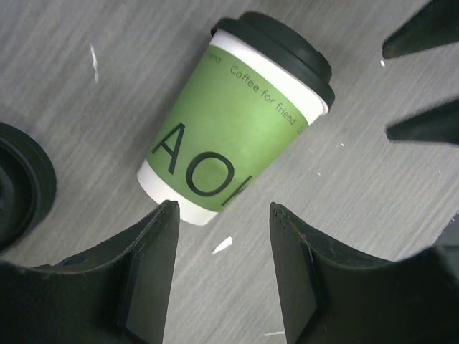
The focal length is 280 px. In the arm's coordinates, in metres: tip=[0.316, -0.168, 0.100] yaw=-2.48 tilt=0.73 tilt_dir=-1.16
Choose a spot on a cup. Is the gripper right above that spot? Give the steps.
Cup: at (233, 122)
Going straight down, the gripper lands at: (216, 197)
Gap right in the image ≈ 0.009 m
Gap up in the image ≈ 0.045 m
Image right, in the arm's axes = (cos(yaw), sin(yaw)) = (cos(-2.48), sin(-2.48)) = (-0.789, -0.614)
Image up, in the arm's axes = (-sin(yaw), cos(yaw)) = (0.614, -0.789)
Move = gap right × image right + gap up × image up = 0.009 × (-0.789, -0.614) + 0.045 × (0.614, -0.789) = (0.021, -0.041) m
Goal = tip + move = (0.316, -0.168) + (0.021, -0.041) = (0.337, -0.209) m
Distance to move = √(0.021² + (-0.041)²) = 0.046 m
Lined up (within 0.02 m)? 0.046 ≥ 0.02, so no
